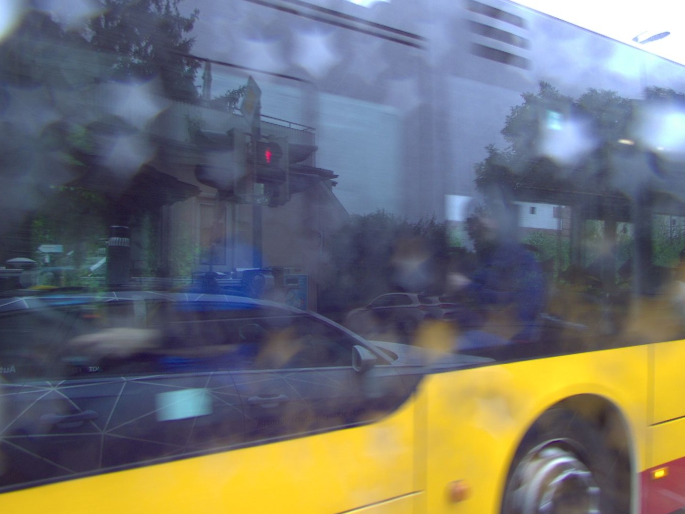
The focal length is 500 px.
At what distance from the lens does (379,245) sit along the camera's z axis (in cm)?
201

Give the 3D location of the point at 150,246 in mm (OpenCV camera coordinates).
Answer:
(-527, -26, 1365)

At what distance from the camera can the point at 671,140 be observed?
279 cm

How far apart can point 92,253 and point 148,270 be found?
12.7 inches

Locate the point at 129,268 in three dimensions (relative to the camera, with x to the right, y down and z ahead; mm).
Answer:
(-562, 28, 1308)

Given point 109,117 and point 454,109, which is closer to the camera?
point 109,117

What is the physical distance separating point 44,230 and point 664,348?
2.95 metres

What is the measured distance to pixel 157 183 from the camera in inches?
52.9

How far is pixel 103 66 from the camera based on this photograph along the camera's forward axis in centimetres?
106

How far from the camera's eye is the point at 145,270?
1.33 meters

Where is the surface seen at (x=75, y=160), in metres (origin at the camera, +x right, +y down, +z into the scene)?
(-0.56, -0.20, 1.05)

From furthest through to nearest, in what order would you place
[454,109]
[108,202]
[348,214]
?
[348,214]
[454,109]
[108,202]

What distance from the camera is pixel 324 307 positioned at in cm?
202

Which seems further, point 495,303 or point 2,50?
point 495,303

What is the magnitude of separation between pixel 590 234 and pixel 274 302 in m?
5.47

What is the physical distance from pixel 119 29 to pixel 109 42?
0.11 ft

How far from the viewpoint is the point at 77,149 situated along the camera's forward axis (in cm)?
103

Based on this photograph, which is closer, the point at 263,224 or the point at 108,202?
the point at 108,202

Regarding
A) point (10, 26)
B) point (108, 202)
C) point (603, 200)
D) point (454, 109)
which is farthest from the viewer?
point (603, 200)

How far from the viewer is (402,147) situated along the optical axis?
6.72 ft

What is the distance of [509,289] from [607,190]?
14.6 feet

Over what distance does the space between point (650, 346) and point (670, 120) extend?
3.71ft

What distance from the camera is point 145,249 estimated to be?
1.34 metres
